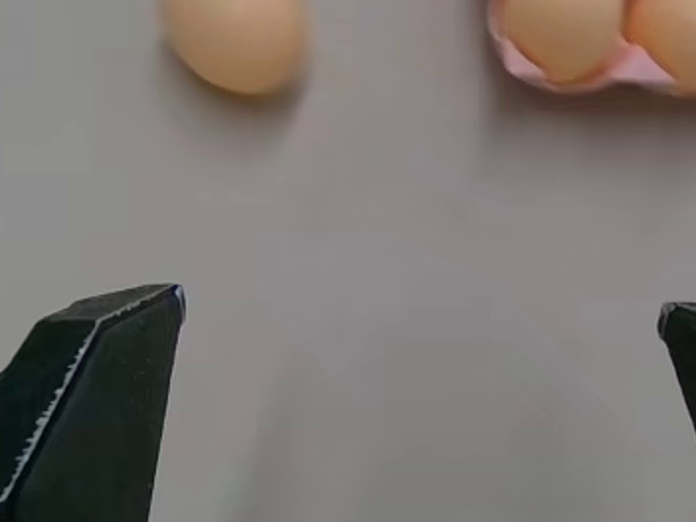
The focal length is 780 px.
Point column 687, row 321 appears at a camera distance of 9 cm.
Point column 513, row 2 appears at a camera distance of 25 cm.
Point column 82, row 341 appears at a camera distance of 7 cm.
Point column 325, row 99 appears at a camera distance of 25 cm.
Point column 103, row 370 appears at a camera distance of 7 cm.
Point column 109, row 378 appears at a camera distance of 7 cm.
